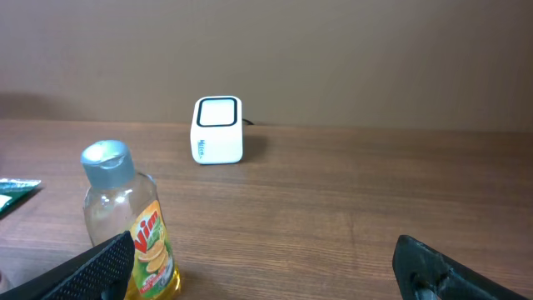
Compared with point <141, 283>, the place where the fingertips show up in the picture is higher.
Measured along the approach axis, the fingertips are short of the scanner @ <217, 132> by 14.4 in.
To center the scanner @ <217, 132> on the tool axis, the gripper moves 3.2 in to the left and 3.8 in down.
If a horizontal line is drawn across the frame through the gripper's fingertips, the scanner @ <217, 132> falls above it.
